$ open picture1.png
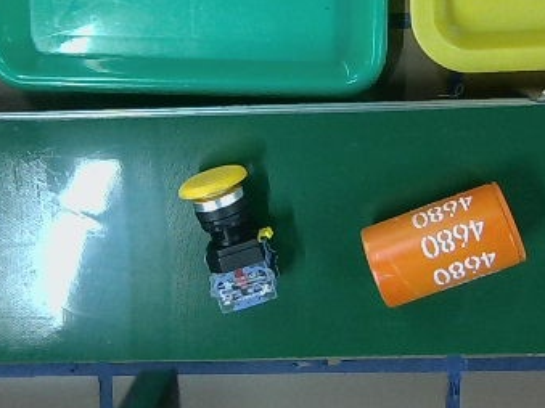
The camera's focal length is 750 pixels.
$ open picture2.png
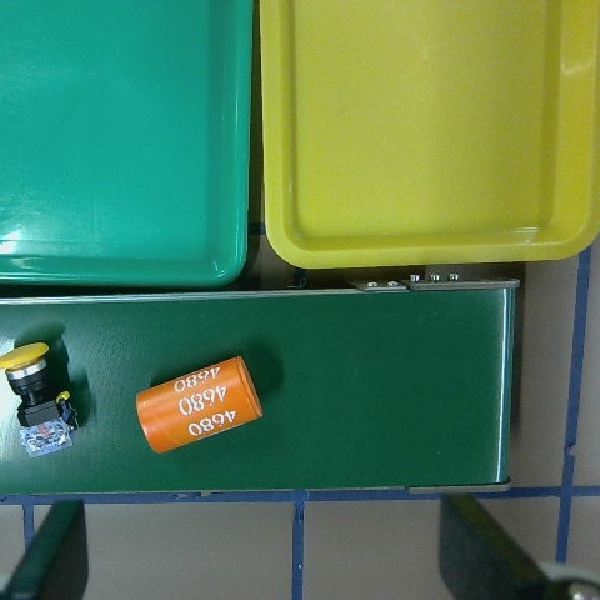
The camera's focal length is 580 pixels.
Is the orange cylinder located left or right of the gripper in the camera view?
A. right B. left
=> B. left
